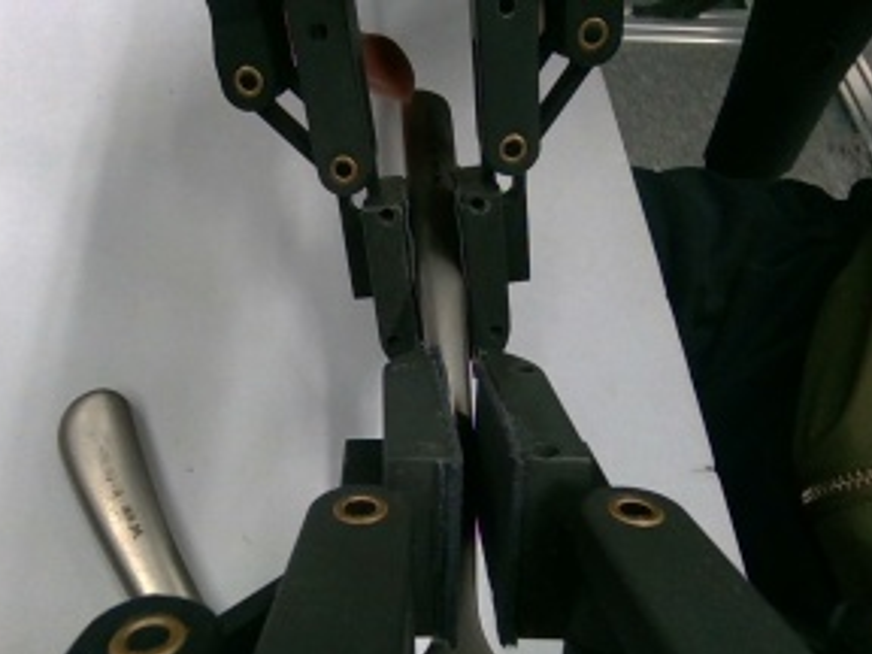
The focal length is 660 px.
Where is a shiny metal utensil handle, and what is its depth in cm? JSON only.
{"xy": [104, 455], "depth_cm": 15.5}
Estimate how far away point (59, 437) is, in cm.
15.9
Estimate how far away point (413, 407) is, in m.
0.086
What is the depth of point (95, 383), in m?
0.168
